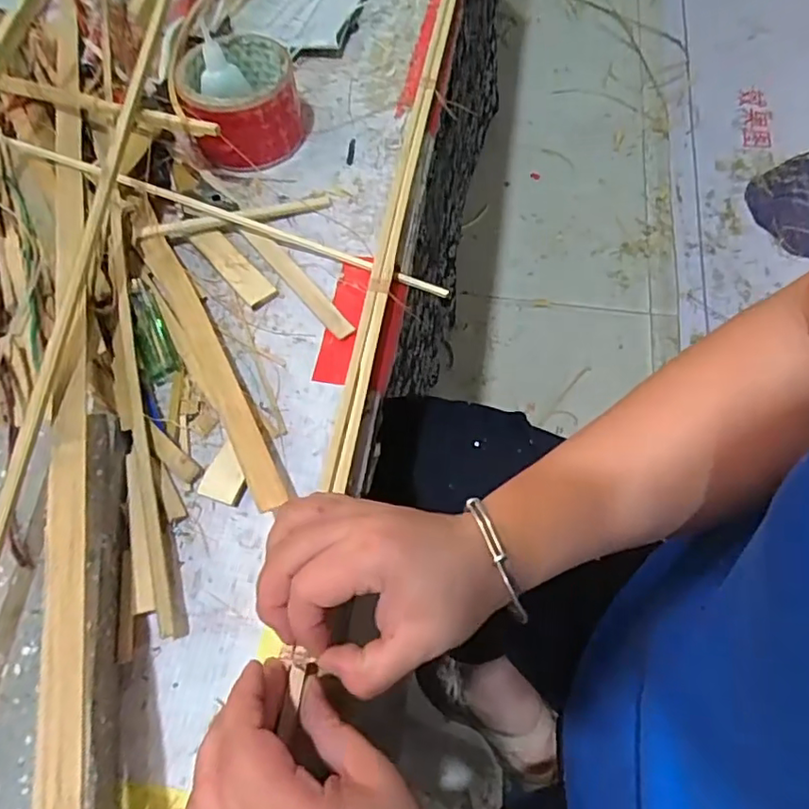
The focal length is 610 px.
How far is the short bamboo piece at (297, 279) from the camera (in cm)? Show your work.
Opposite edges: (256, 234), (348, 336)
Real size ≈ 10.1 cm
Apparent size = √((348 − 256)² + (336 − 234)²) = 137 px
Depth = focal length × real size / apparent size = 610 × 10.1 / 137 = 45.0 cm
